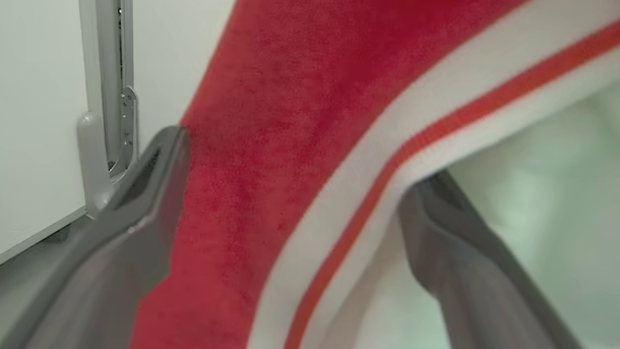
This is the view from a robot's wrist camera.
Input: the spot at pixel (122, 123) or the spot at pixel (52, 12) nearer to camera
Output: the spot at pixel (52, 12)
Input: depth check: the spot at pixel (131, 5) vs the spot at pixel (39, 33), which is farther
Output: the spot at pixel (131, 5)
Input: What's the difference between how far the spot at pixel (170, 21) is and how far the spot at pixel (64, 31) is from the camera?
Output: 10.7 cm
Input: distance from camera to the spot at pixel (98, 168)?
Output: 80.4 cm
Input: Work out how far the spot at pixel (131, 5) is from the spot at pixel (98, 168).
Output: 28.0 cm
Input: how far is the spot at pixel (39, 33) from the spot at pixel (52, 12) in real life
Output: 3.3 cm
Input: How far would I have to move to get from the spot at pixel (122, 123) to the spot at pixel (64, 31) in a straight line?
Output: 26.7 cm
